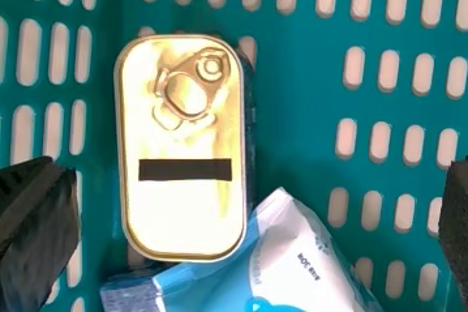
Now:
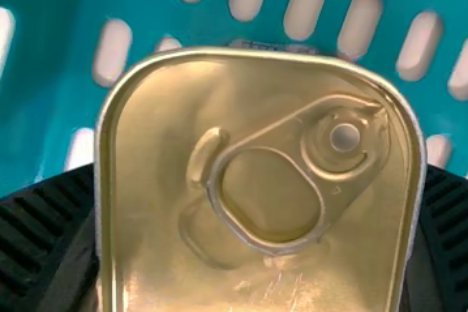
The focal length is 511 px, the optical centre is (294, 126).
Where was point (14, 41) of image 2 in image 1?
[93, 45]
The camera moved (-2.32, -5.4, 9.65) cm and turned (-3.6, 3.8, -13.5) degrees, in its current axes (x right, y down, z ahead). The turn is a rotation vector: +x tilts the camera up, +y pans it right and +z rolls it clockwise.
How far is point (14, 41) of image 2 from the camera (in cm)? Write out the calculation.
In image 1: (93, 45)
Lens distortion: small
Without the rotation = (93, 45) rotated by (3.6, -3.8, 13.5) degrees = (79, -42)
Disparity in y = -42 - 41 = -83 px
Pixels from centre = -42 - 126 = -168 px
Depth = (focal length * move down - pixels from centre * move ahead) / disparity = (511 * (-5.4) - (-168) * 9.65) / (-83) = (-2759.4 - (-1621.2)) / (-83) = -1138.2 / (-83) = 13.7 cm
